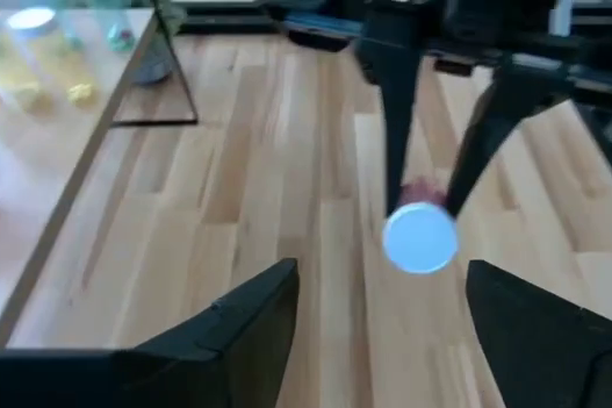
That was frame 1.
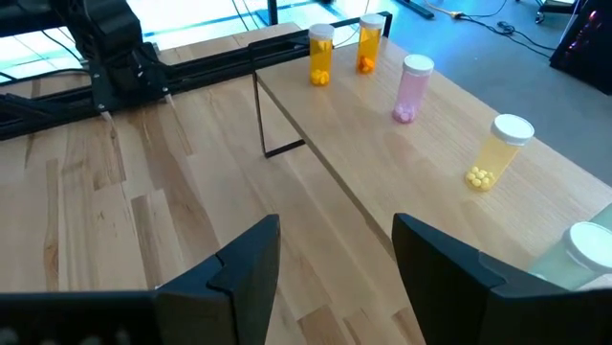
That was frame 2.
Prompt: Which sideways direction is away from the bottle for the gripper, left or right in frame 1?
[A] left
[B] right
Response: [B] right

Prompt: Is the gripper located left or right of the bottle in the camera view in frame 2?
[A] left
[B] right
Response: [A] left

